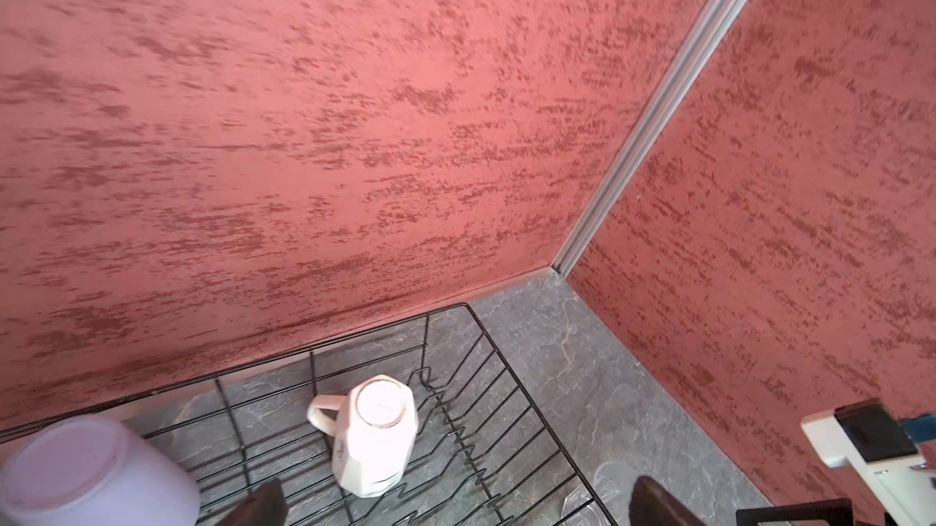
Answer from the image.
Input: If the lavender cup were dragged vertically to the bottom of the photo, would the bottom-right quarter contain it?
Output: no
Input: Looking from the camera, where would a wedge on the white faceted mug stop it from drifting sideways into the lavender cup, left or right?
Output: left
